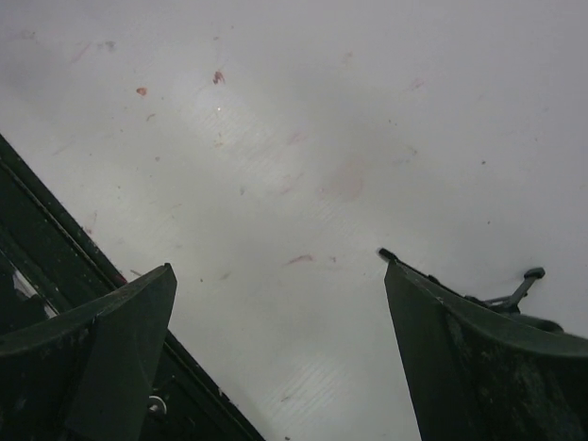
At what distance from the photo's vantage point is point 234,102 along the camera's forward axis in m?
0.425

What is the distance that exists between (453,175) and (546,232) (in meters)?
0.111

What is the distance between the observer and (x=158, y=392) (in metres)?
0.389

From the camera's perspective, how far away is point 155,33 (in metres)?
0.444

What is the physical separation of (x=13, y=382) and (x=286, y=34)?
442mm

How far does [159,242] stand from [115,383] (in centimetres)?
32.9

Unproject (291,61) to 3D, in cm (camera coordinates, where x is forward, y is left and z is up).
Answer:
(42.6, 0.3, 18.3)

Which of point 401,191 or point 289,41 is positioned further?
point 289,41

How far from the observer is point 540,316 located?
0.371 meters

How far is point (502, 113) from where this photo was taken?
1.310 feet

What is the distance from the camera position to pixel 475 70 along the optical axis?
0.407 metres

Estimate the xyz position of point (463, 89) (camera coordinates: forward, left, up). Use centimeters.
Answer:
(40.6, -18.7, 14.5)

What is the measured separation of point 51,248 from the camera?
1.382ft

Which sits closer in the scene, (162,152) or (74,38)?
(162,152)

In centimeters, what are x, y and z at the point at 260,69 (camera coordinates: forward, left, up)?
(42.7, 3.9, 17.5)

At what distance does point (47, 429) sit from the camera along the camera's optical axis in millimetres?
73

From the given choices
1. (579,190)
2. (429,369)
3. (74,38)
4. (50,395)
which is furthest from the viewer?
(74,38)

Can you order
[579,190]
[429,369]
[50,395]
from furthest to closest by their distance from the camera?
[579,190] > [429,369] > [50,395]

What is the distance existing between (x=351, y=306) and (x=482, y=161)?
20.9 centimetres

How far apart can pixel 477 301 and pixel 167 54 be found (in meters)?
0.444

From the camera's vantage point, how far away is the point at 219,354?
391 millimetres

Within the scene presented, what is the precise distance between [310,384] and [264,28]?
402 millimetres

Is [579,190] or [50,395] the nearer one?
[50,395]
